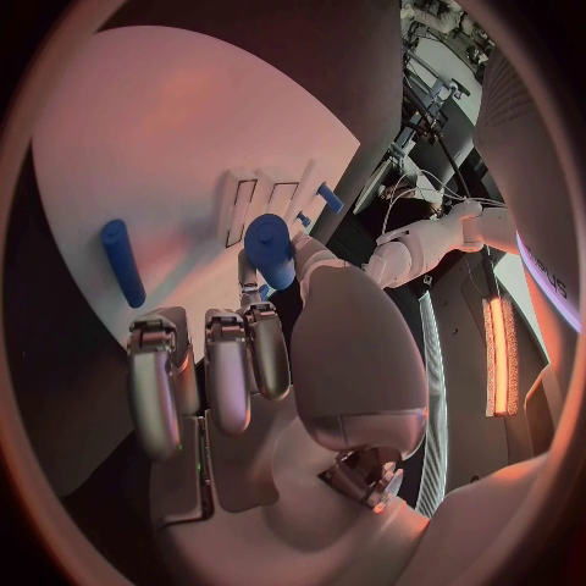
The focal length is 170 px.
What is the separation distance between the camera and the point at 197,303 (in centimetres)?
17.6

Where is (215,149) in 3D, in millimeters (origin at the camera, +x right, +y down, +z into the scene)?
(-44, -69, 80)

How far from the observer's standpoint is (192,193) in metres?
0.088

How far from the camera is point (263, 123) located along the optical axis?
0.299ft

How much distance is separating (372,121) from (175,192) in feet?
1.123

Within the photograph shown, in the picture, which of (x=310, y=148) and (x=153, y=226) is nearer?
(x=153, y=226)

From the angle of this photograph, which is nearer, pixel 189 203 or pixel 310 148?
pixel 189 203

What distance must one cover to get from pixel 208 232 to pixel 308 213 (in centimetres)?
18.8

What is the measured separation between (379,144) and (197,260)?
0.503m

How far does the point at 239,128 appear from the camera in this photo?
3.22 inches

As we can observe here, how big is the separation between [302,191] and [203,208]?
130 mm

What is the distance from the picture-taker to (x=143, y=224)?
0.070 m

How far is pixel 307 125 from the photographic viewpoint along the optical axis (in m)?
0.121

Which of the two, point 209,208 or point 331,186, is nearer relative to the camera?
point 209,208

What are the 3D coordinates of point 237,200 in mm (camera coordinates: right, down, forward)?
(-37, -54, 111)

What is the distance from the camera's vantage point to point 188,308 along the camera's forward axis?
167mm

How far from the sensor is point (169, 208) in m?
0.080

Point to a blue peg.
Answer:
(121, 259)
